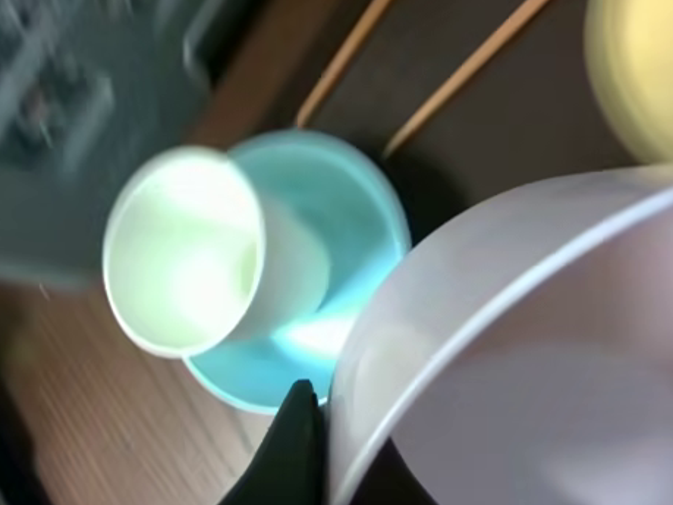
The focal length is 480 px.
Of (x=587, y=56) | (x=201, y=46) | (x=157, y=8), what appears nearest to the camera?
(x=587, y=56)

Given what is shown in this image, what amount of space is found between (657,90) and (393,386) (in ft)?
0.689

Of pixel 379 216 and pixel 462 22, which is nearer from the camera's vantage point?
pixel 379 216

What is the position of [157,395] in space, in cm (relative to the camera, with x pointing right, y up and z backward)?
(-10.7, -8.6, -28.1)

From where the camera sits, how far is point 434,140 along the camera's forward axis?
24.0cm

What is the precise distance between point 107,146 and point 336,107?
0.132 metres

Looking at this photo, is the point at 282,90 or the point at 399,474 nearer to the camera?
the point at 399,474

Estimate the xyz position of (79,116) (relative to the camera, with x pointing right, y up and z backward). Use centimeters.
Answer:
(-13.6, 7.2, -24.5)

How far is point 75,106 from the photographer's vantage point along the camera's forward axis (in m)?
0.240

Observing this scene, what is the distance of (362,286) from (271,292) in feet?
0.221

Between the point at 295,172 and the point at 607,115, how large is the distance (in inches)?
5.61

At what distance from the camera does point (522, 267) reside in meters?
0.062

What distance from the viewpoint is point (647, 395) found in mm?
115

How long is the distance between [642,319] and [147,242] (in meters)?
0.178

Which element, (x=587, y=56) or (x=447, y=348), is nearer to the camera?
(x=447, y=348)

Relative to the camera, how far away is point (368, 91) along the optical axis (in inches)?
10.14

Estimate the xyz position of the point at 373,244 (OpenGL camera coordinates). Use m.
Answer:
(0.018, 0.004, -0.237)

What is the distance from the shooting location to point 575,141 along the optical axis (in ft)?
0.712

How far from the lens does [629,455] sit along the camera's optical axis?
11.4cm

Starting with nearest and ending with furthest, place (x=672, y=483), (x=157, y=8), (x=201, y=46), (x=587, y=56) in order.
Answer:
(x=672, y=483)
(x=587, y=56)
(x=157, y=8)
(x=201, y=46)

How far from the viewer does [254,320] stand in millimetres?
177

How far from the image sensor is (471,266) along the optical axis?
7.6 centimetres

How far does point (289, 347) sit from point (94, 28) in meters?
0.186
